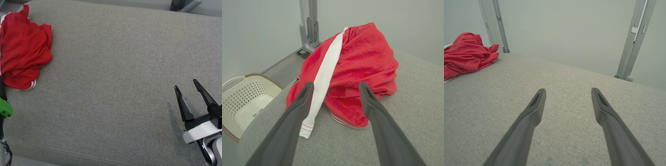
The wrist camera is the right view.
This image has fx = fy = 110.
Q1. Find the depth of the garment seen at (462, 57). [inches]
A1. around 14.2 inches

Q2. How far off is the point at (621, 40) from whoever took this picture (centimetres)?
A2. around 51.2 centimetres

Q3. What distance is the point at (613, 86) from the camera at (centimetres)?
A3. around 29.0 centimetres

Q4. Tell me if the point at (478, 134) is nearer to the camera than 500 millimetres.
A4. yes

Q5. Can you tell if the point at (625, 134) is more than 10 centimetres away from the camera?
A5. no

